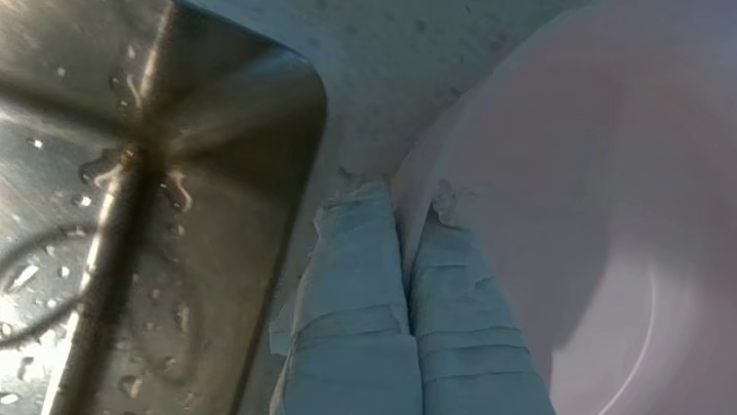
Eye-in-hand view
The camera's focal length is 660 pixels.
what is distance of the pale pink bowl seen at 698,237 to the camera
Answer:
About 18.5 centimeters
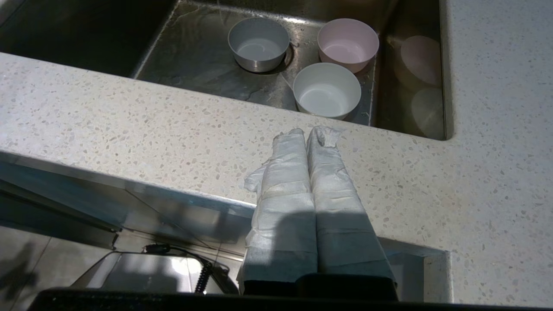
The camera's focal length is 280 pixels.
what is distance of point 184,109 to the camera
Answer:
About 25.9 centimeters
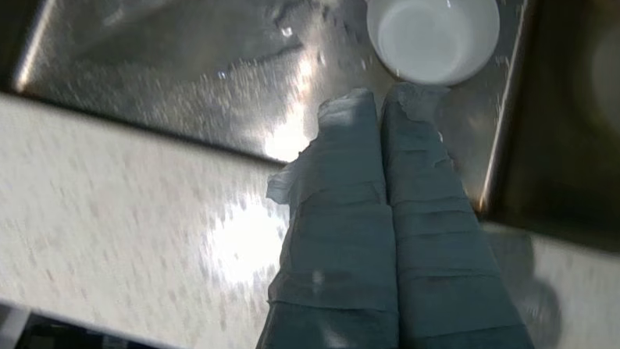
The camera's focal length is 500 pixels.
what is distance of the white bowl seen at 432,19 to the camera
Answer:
About 49.2 centimeters
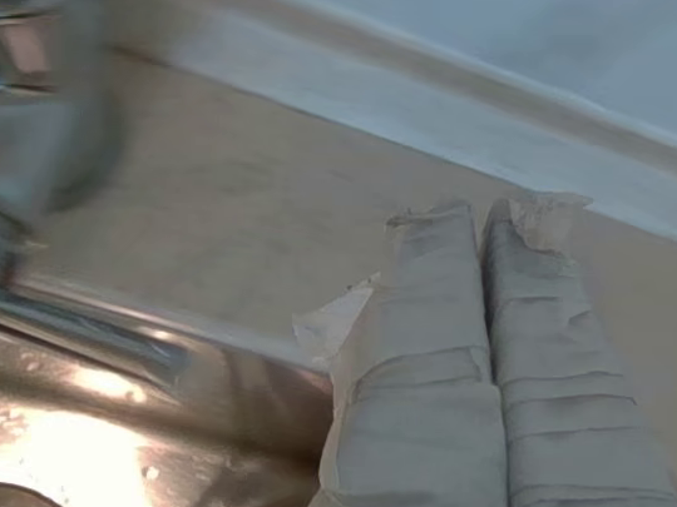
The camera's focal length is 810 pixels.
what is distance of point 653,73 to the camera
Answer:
About 26.0 centimeters
